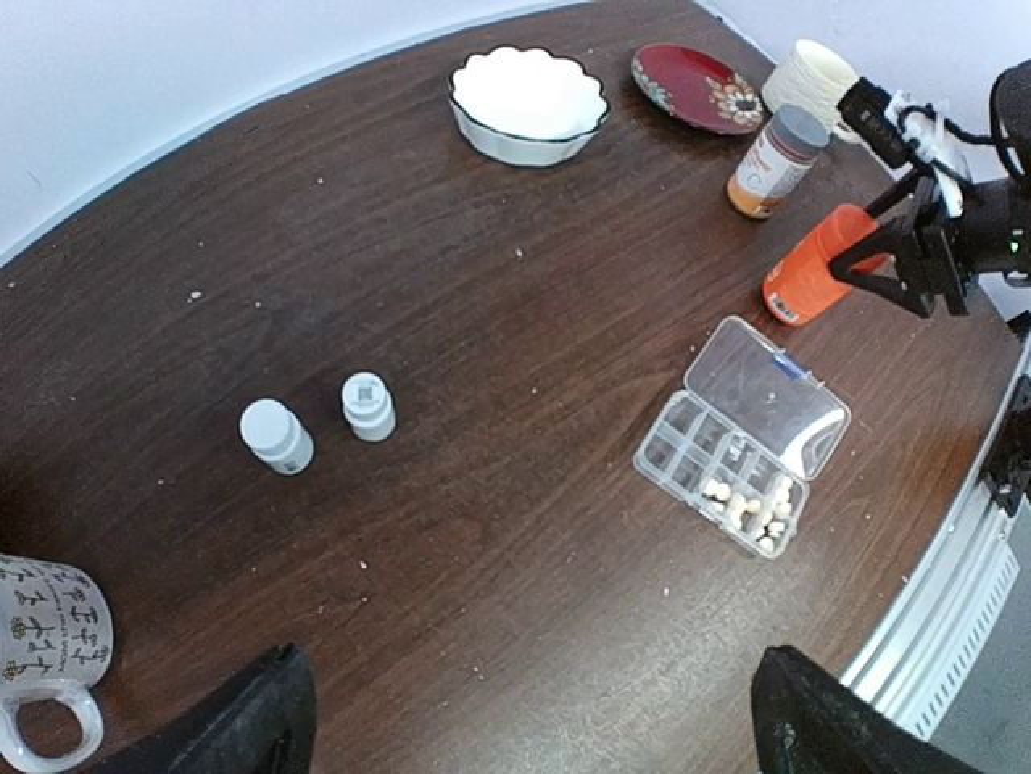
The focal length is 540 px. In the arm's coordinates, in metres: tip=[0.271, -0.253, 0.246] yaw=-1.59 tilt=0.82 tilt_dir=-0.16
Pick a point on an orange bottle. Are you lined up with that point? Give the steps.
Orange bottle: pixel (799, 289)
Going straight down, the gripper lands at: (476, 634)
Offset right in the picture ≈ 0.233 m
Offset up in the picture ≈ 0.242 m
Picture right, in the arm's axes = (cos(yaw), sin(yaw)) = (cos(-1.59), sin(-1.59)) = (-0.019, -1.000)
Picture up, in the arm's axes = (-sin(yaw), cos(yaw)) = (1.000, -0.019)
Move = offset right × picture right + offset up × picture up = 0.233 × (-0.019, -1.000) + 0.242 × (1.000, -0.019) = (0.238, -0.238) m
New position = tip + move = (0.271, -0.253) + (0.238, -0.238) = (0.509, -0.491) m
Length of the move = √(0.238² + (-0.238)²) = 0.337 m
Lined up (within 0.02 m)? 0.337 ≥ 0.02, so no
